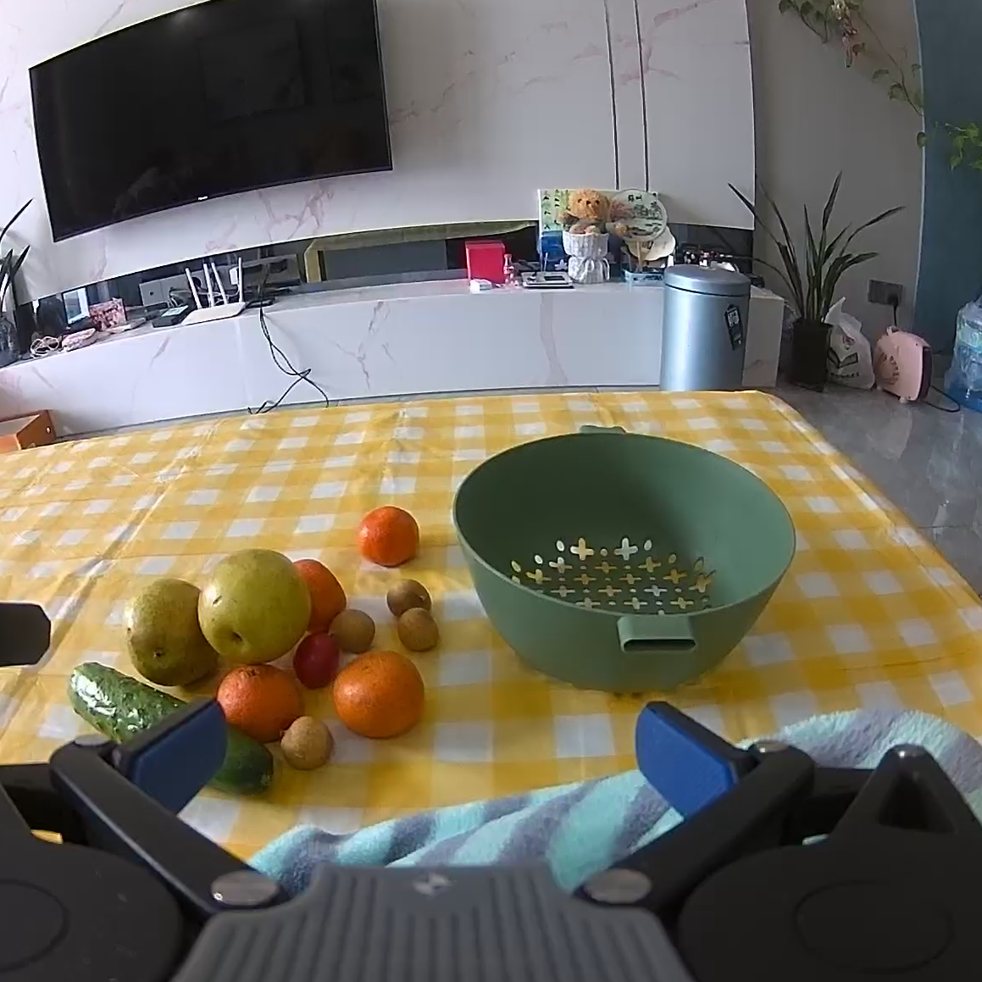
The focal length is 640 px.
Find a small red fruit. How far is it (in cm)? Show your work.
Pixel: (318, 654)
Opposite edges: (316, 633), (316, 688)
Size in the image = 688 − 633 = 55 px
True size ≈ 3.2 cm
Depth = focal length × true size ÷ size in the image = 640 × 3.2 ÷ 55 = 37.2 cm
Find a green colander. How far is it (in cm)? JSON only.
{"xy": [624, 558], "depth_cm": 43.9}
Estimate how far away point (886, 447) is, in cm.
147.3
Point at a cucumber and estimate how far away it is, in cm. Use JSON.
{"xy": [111, 700], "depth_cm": 31.3}
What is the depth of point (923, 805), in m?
0.07
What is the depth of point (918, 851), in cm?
5.1
